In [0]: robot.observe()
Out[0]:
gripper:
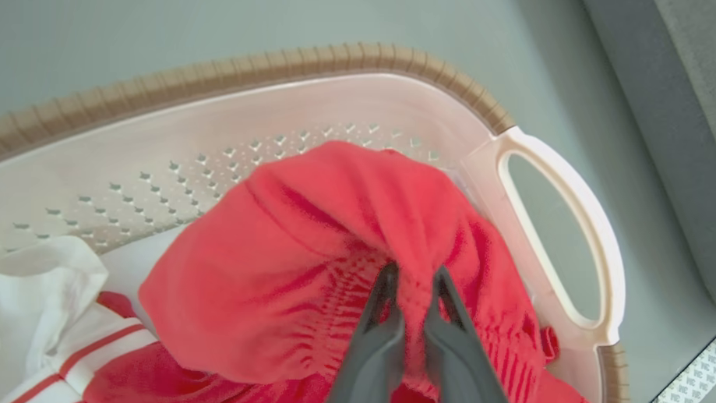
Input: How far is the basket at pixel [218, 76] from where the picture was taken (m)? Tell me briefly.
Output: The basket at pixel [218, 76] is at a depth of 0.152 metres.
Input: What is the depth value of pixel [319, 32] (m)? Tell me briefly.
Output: The distance between the lens and pixel [319, 32] is 0.353 metres.
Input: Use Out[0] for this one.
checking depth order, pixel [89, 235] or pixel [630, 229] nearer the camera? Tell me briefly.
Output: Looking at pixel [89, 235] and pixel [630, 229], the camera sits closer to pixel [89, 235].
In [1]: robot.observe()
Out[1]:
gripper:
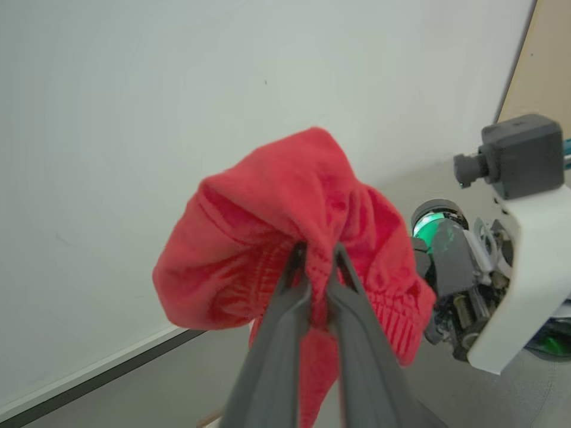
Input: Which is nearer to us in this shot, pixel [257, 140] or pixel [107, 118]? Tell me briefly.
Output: The nearer to the camera, of pixel [257, 140] and pixel [107, 118], is pixel [107, 118].
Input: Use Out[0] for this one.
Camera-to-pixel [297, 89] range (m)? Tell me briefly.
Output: The distance from the camera to pixel [297, 89] is 0.174 metres.
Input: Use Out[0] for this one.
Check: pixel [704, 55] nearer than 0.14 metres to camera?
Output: No.
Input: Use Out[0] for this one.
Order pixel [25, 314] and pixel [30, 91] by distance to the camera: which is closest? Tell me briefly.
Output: In the comparison between pixel [25, 314] and pixel [30, 91], the closer to the camera is pixel [25, 314].
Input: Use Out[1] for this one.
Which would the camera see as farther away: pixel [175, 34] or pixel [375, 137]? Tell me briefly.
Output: Of the two, pixel [175, 34] and pixel [375, 137], the farther is pixel [375, 137].
